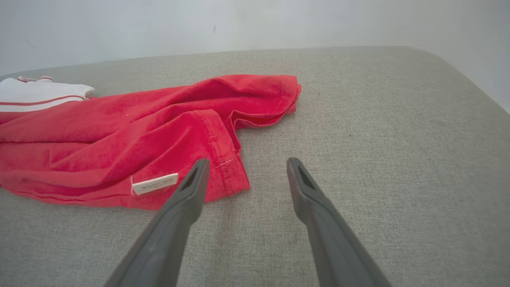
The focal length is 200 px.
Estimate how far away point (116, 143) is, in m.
0.164
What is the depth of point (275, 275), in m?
0.129
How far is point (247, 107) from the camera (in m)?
0.192
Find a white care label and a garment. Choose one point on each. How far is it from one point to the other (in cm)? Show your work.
White care label: pixel (144, 186), depth ≈ 12.7 cm
Garment: pixel (82, 148), depth ≈ 17.8 cm
Gap across the image ≈ 9.2 cm
Depth gap = 17.8 − 12.7 = 5.1 cm
Total distance = √(gap across the image² + depth gap²) = √(9.2² + 5.1²) = 10.5 cm
